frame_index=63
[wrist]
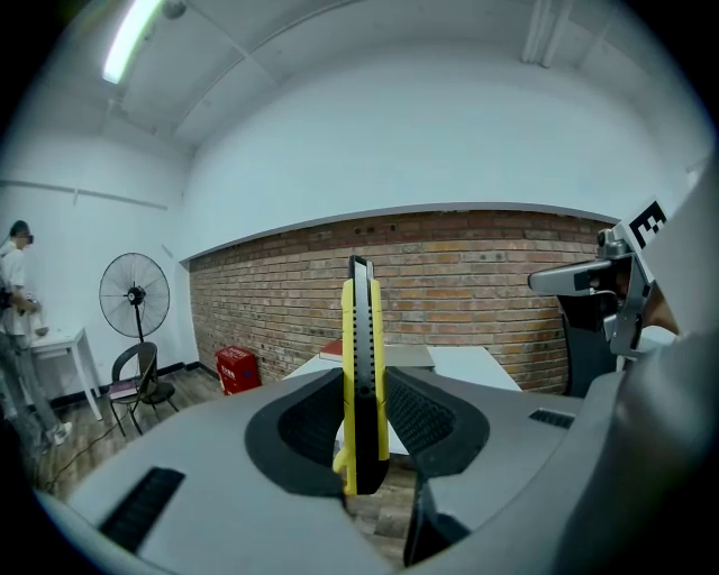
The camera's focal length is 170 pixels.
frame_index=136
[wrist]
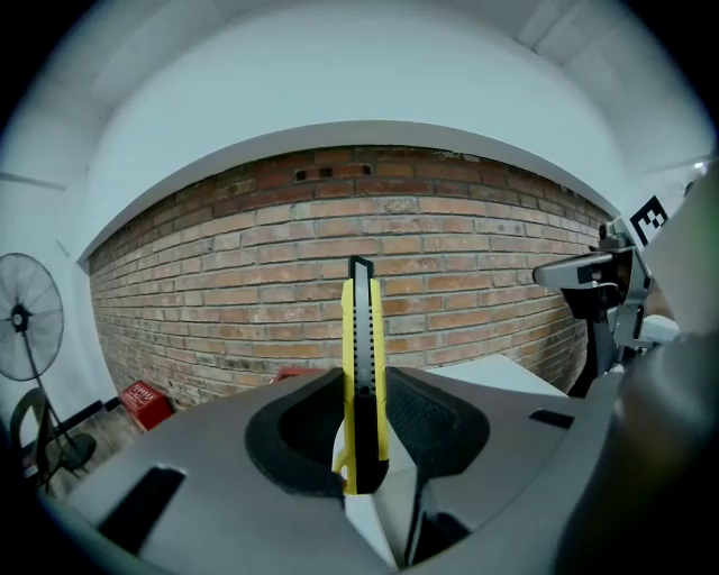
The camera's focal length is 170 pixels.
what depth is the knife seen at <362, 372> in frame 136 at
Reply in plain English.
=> The distance between the lens and the knife seen at <362, 372> in frame 136 is 9.9 centimeters.
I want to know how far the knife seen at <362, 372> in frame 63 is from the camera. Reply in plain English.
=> The knife seen at <362, 372> in frame 63 lies at roughly 9.9 centimeters from the camera.
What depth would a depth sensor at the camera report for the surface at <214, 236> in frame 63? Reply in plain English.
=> From the lens, the surface at <214, 236> in frame 63 is about 114.2 centimeters away.
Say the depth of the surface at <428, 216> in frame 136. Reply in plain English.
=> The surface at <428, 216> in frame 136 sits 44.7 centimeters from the camera.
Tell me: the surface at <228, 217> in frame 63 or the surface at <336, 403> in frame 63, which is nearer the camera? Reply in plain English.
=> Between the surface at <336, 403> in frame 63 and the surface at <228, 217> in frame 63, the nearer to the camera turns out to be the surface at <336, 403> in frame 63.
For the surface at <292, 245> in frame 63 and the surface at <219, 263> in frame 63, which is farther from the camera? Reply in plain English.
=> Given the surface at <292, 245> in frame 63 and the surface at <219, 263> in frame 63, the farther one from the lens is the surface at <219, 263> in frame 63.
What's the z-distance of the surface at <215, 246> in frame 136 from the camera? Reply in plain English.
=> From the look of it, the surface at <215, 246> in frame 136 is 44.0 centimeters from the camera.
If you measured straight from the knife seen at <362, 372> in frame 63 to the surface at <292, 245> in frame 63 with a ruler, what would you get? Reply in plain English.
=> The real-world distance between the knife seen at <362, 372> in frame 63 and the surface at <292, 245> in frame 63 is approximately 108.1 centimeters.
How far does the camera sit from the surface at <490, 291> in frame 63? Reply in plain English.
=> From the lens, the surface at <490, 291> in frame 63 is about 69.7 centimeters away.
